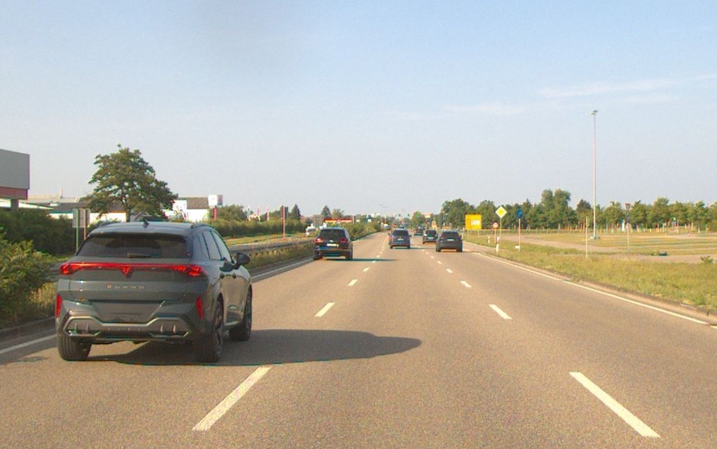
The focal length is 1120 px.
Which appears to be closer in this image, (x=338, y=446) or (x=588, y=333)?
(x=338, y=446)

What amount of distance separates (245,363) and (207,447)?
5.16 m

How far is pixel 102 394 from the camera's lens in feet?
35.2

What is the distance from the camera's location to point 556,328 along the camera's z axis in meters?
18.3

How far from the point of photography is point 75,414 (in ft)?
31.3

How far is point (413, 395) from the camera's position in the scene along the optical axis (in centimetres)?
1063

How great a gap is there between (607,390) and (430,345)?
15.5 feet

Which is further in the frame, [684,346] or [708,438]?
[684,346]

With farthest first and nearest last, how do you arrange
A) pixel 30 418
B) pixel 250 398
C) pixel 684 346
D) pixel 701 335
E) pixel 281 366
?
pixel 701 335 > pixel 684 346 > pixel 281 366 > pixel 250 398 > pixel 30 418

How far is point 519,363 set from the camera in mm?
13230

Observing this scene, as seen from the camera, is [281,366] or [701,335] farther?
[701,335]

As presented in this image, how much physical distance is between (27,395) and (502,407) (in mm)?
4753

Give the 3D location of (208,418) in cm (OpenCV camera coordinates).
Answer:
(-122, 152, 924)

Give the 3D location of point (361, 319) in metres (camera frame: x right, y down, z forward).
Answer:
(0.06, 1.60, 20.00)

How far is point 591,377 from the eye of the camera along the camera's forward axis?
39.2 ft

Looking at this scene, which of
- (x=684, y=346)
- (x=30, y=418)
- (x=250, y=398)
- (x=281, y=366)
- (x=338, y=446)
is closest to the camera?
(x=338, y=446)

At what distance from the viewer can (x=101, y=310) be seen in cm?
1161

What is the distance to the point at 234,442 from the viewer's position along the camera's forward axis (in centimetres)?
824

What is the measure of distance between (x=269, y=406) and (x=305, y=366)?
3.07 metres

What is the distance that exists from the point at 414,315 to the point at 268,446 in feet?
42.0

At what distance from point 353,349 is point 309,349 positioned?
0.58 m

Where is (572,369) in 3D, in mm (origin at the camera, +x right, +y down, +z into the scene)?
(2469, 1591, 12741)

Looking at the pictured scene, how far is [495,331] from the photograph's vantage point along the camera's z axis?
17.5 m
